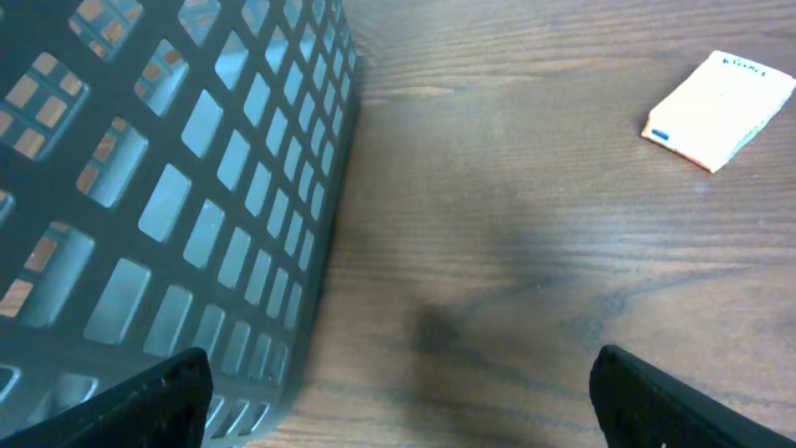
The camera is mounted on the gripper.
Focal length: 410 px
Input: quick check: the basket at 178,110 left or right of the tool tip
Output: left
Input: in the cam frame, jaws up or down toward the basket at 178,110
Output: up
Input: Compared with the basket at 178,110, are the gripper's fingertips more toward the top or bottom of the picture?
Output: bottom
